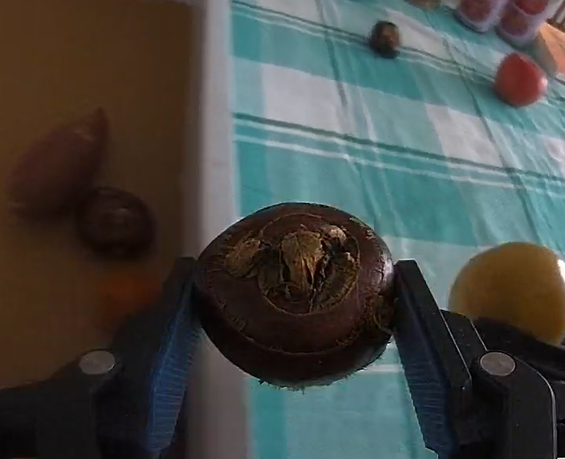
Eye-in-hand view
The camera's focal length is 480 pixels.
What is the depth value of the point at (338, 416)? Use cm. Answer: 26.4
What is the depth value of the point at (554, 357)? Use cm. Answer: 13.3
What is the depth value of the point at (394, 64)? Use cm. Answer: 49.7
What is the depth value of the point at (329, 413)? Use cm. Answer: 26.4
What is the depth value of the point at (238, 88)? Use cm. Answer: 38.9
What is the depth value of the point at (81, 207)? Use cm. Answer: 25.8
